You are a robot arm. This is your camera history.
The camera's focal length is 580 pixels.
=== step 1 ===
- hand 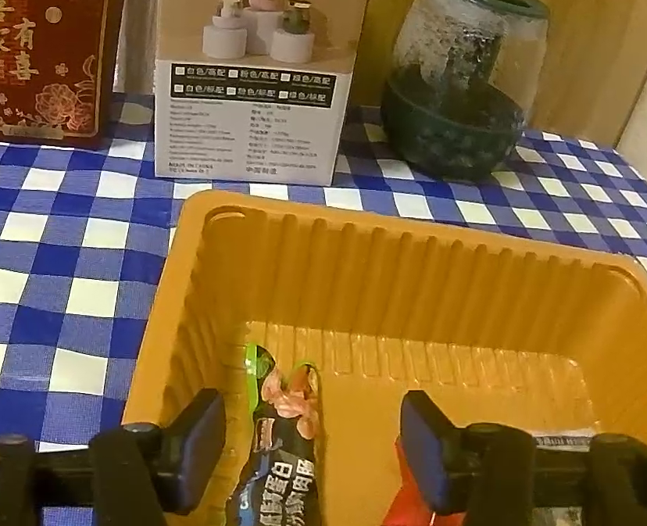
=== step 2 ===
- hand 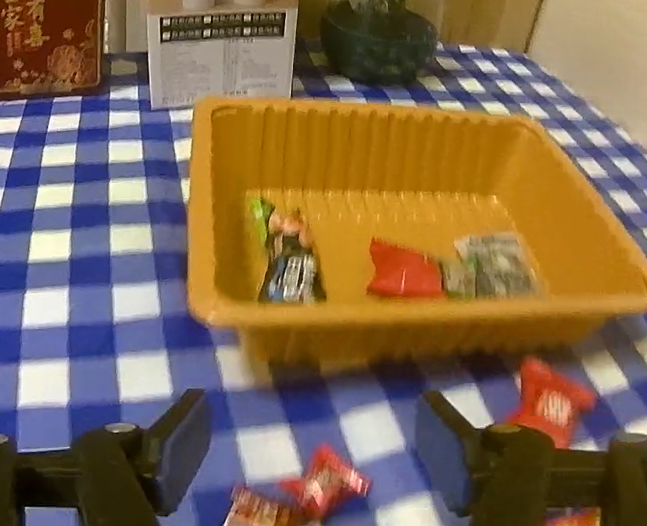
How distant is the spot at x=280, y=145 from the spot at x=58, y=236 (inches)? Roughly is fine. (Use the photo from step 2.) 7 inches.
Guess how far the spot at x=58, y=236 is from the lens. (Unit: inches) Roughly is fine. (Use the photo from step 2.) 14 inches.
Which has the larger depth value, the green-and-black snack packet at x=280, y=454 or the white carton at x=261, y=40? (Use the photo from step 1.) The white carton.
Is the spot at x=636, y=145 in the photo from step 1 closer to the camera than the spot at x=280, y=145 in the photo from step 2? No.
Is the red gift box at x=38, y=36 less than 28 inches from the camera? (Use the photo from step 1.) Yes.
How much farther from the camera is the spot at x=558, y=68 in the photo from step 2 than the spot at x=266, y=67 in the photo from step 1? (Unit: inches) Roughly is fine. 14 inches.
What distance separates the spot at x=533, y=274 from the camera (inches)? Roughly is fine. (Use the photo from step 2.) 16 inches.
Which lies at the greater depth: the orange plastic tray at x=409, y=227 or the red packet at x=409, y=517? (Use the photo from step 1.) The orange plastic tray.
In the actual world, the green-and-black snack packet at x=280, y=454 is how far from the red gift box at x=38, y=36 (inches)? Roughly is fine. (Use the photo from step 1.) 13 inches.
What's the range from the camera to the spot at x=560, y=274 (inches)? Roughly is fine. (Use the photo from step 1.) 13 inches.
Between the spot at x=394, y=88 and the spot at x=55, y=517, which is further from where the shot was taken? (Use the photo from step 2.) The spot at x=394, y=88.
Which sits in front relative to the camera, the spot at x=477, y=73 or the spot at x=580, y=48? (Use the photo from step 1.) The spot at x=477, y=73.
